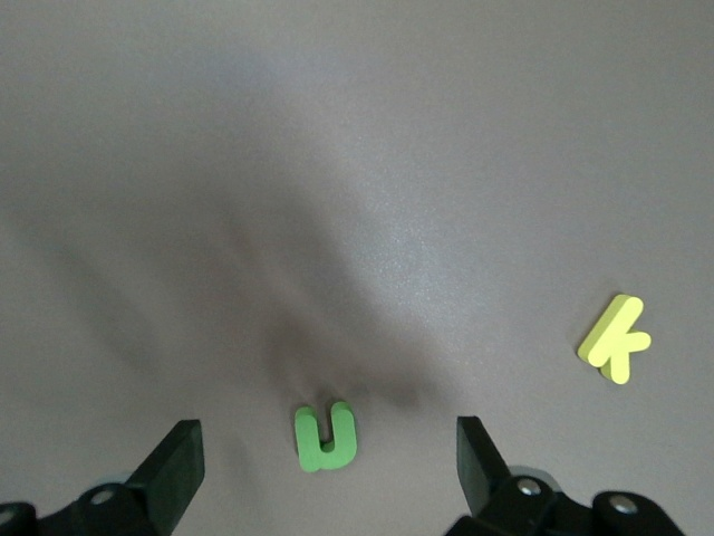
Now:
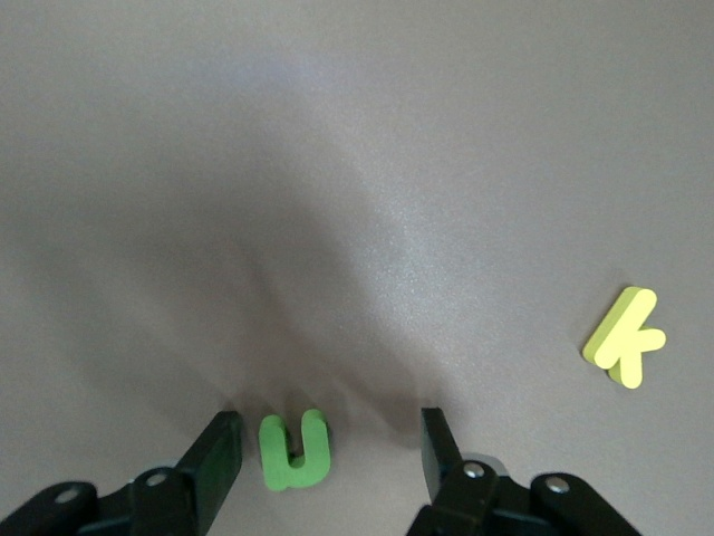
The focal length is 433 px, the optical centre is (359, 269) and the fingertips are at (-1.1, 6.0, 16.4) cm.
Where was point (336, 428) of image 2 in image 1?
[361, 417]
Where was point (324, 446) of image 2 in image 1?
[351, 433]
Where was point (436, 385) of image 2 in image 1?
[448, 381]
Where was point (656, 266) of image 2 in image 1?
[644, 276]
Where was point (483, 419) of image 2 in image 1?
[489, 410]
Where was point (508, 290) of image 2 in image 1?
[511, 298]
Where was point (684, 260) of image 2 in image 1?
[668, 271]
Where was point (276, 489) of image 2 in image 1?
[309, 471]
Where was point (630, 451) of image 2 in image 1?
[619, 439]
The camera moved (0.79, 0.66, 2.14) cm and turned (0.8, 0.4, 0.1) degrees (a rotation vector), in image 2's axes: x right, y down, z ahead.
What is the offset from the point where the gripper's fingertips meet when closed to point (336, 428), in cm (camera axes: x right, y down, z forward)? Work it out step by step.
Same point in image 1: (361, 417)
Lens distortion: small
With the camera's turn undone = (361, 417) rotated by (-0.8, -0.4, -0.1) degrees = (358, 424)
Disparity in x = 358 − 336 = 22 px
Pixels from centre = 358 − 359 = -1 px
Depth = (focal length × move right − pixels from centre × move ahead) / disparity = (433 × 0.79 − (-1) × 2.14) / 22 = (342.07 − (-2.14)) / 22 = 344.21 / 22 = 15.6 cm
Right of the camera = (x − centre x) × depth / focal length = (336 − 359) × 15.6 / 433 = -0.8 cm
Down from the camera = (y − centre y) × depth / focal length = (428 − 269) × 15.6 / 433 = 5.7 cm
From the fingertips = (right, down, depth) − fingertips = (-0.8, 5.7, 15.6) − (-1.1, 6.0, 16.4) = (0.3, -0.3, -0.8) cm
Between the fingers? yes
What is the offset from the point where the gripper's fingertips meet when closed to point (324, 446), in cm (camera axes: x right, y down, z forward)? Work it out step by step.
Same point in image 1: (351, 433)
Lens distortion: small
With the camera's turn undone = (351, 433) rotated by (-0.8, -0.4, -0.1) degrees = (348, 440)
Disparity in x = 348 − 324 = 24 px
Pixels from centre = 348 − 359 = -11 px
Depth = (focal length × move right − pixels from centre × move ahead) / disparity = (433 × 0.79 − (-11) × 2.14) / 24 = (342.07 − (-23.54)) / 24 = 365.61 / 24 = 15.2 cm
Right of the camera = (x − centre x) × depth / focal length = (324 − 359) × 15.2 / 433 = -1.2 cm
Down from the camera = (y − centre y) × depth / focal length = (446 − 269) × 15.2 / 433 = 6.2 cm
From the fingertips = (right, down, depth) − fingertips = (-1.2, 6.2, 15.2) − (-1.1, 6.0, 16.4) = (-0.1, 0.2, -1.2) cm
Between the fingers? yes
